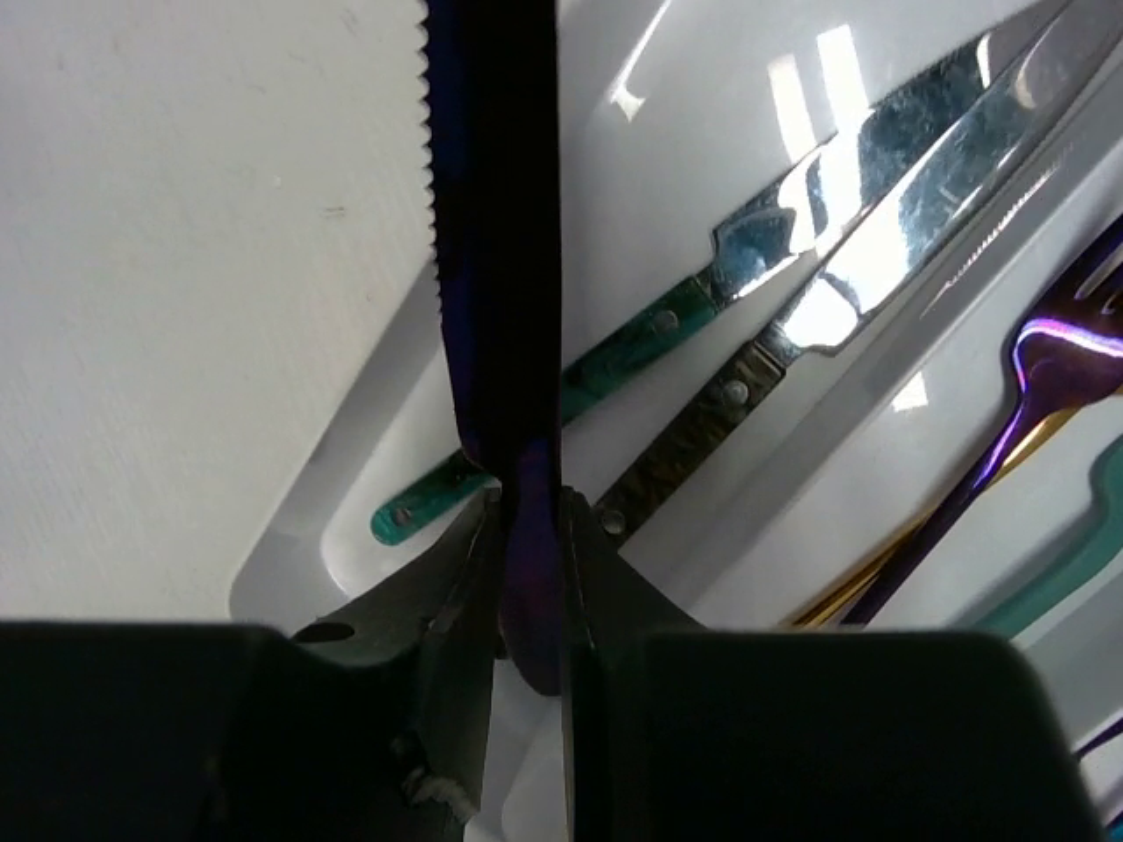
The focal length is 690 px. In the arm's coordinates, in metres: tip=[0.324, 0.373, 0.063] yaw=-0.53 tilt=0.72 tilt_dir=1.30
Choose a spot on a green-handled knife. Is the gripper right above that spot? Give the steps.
Green-handled knife: pixel (579, 379)
Where the gripper would land: (533, 507)
Offset right in the image ≈ 0.002 m
Offset up in the image ≈ 0.023 m
Image right, in the arm's axes = (cos(yaw), sin(yaw)) = (cos(-0.53), sin(-0.53)) = (0.863, -0.506)
Image up, in the arm's axes = (-sin(yaw), cos(yaw)) = (0.506, 0.863)
Move = offset right × image right + offset up × image up = 0.002 × (0.863, -0.506) + 0.023 × (0.506, 0.863) = (0.013, 0.019) m
Target = tip + move = (0.324, 0.373) + (0.013, 0.019) = (0.337, 0.392) m
Length of the move = √(0.013² + 0.019²) = 0.023 m
Lined up (within 0.02 m)? 0.023 ≥ 0.02, so no
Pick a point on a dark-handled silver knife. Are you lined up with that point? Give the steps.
Dark-handled silver knife: pixel (700, 411)
Where the gripper would land: (533, 507)
Offset right in the image ≈ 0.034 m
Offset up in the image ≈ 0.017 m
Image right, in the arm's axes = (cos(yaw), sin(yaw)) = (cos(-0.53), sin(-0.53)) = (0.863, -0.506)
Image up, in the arm's axes = (-sin(yaw), cos(yaw)) = (0.506, 0.863)
Move = offset right × image right + offset up × image up = 0.034 × (0.863, -0.506) + 0.017 × (0.506, 0.863) = (0.038, -0.003) m
Target = tip + move = (0.324, 0.373) + (0.038, -0.003) = (0.362, 0.370) m
Length of the move = √(0.038² + (-0.003)²) = 0.038 m
Lined up (within 0.02 m)? 0.038 ≥ 0.02, so no
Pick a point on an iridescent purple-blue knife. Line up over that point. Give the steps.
Iridescent purple-blue knife: pixel (495, 227)
Where the gripper would land: (533, 507)
Offset right in the image ≈ 0.001 m
Offset up in the image ≈ 0.056 m
Image right, in the arm's axes = (cos(yaw), sin(yaw)) = (cos(-0.53), sin(-0.53)) = (0.863, -0.506)
Image up, in the arm's axes = (-sin(yaw), cos(yaw)) = (0.506, 0.863)
Move = offset right × image right + offset up × image up = 0.001 × (0.863, -0.506) + 0.056 × (0.506, 0.863) = (0.029, 0.048) m
Target = tip + move = (0.324, 0.373) + (0.029, 0.048) = (0.353, 0.421) m
Length of the move = √(0.029² + 0.048²) = 0.056 m
Lined up to begin with (within 0.02 m)? 0.056 ≥ 0.02, so no
